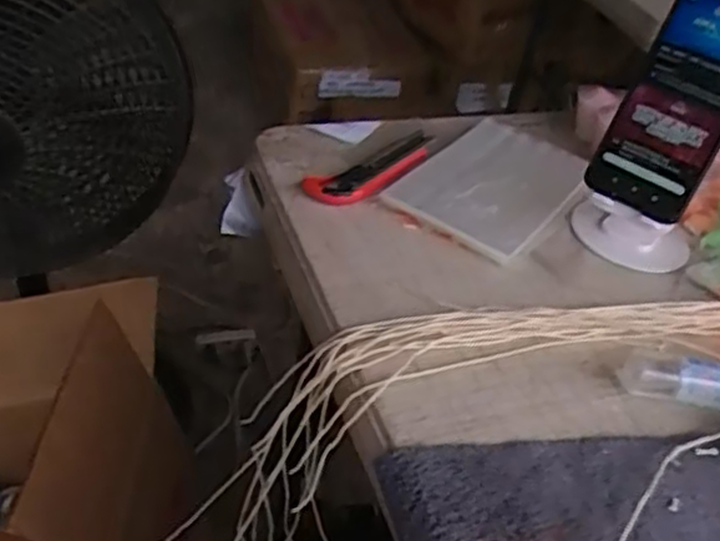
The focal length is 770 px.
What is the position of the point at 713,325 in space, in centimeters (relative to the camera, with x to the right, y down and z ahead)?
(24.9, 3.9, 54.1)

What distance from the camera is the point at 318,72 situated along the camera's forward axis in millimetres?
1909

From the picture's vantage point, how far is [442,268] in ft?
1.810

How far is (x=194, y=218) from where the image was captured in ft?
5.765

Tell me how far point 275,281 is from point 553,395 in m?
1.169

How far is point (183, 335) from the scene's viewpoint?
1.461 meters

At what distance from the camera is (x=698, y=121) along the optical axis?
53.9 cm

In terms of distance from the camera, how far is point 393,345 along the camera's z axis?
481 millimetres

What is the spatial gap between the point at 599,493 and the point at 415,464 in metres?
0.101

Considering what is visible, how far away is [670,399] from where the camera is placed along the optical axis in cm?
47.7

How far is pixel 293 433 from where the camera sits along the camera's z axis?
0.508m

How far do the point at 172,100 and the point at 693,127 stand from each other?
520mm

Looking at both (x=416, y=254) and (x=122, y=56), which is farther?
(x=122, y=56)

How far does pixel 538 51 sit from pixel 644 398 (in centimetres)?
141.5

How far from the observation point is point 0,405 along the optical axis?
87.2 cm

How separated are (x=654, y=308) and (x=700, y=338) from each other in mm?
36

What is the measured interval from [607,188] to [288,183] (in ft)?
0.816

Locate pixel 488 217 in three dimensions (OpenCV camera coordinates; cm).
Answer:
(10.0, -4.1, 60.0)

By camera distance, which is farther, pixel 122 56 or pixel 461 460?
pixel 122 56

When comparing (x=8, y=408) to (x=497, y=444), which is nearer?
(x=497, y=444)

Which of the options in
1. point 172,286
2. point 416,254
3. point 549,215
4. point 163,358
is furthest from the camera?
point 172,286

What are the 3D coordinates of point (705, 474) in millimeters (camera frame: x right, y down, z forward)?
(196, 115, 437)

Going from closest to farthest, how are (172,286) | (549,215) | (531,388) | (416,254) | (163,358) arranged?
(531,388) → (416,254) → (549,215) → (163,358) → (172,286)
